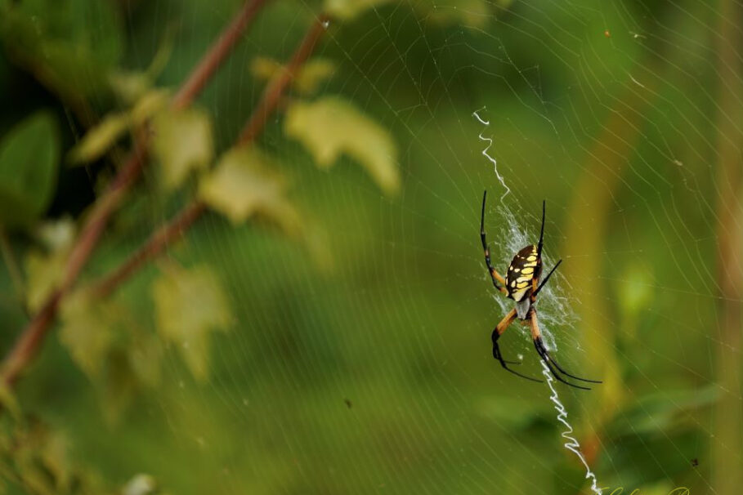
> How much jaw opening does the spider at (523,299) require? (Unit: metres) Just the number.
0.036
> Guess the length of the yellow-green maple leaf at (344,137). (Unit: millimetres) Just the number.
42
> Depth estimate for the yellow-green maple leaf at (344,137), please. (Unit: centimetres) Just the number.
45.4
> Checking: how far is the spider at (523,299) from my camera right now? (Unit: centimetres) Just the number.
50.3
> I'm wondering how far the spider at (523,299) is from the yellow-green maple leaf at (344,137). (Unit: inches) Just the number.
3.8
